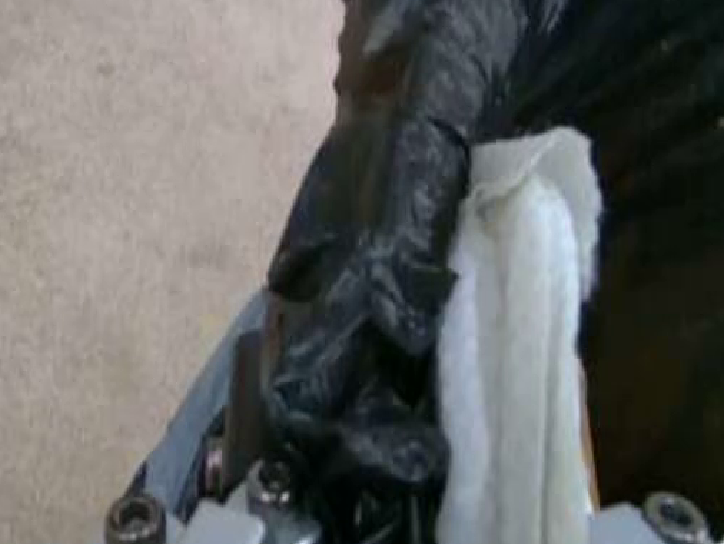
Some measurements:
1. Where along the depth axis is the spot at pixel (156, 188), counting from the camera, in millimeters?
667 mm, roughly.
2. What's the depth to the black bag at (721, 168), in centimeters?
20.0 cm from the camera.
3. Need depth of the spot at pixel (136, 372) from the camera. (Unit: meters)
Its depth is about 0.557 m.
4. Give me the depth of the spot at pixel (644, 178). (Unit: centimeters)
About 20.2 cm.
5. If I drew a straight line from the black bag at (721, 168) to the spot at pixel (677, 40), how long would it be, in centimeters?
About 4.4 cm, straight-line.
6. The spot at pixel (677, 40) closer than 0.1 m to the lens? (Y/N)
N
